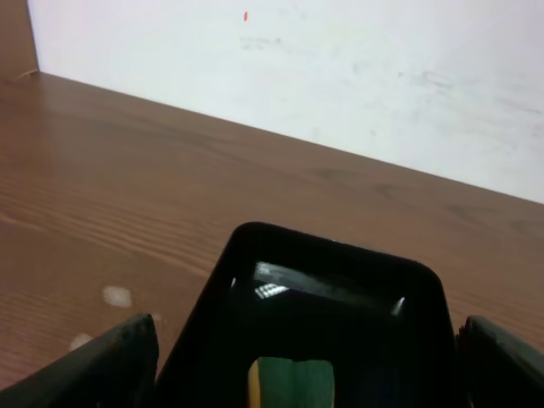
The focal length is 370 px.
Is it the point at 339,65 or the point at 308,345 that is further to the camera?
the point at 339,65

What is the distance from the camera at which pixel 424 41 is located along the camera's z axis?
0.501m

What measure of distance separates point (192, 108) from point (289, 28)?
0.212 meters

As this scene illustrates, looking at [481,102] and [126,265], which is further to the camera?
[481,102]

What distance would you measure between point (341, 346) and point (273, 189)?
0.240 m

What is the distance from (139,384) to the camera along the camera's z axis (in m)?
0.090

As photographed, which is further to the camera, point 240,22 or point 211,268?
point 240,22

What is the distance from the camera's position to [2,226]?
35.0cm

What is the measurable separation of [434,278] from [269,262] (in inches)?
5.87

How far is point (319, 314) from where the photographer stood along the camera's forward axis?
31.6 centimetres

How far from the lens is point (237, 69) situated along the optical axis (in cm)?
58.6

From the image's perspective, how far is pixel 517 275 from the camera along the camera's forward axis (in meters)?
0.420

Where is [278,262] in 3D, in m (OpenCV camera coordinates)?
(0.007, 0.054, 0.343)

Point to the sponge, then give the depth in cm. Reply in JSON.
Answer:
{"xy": [290, 383], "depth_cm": 23.1}

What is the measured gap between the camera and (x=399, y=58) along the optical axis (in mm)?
521

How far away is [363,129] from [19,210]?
46.3 centimetres

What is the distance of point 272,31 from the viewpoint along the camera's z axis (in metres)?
0.543

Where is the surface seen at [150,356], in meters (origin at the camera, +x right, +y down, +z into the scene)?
(-0.030, 0.038, 0.095)
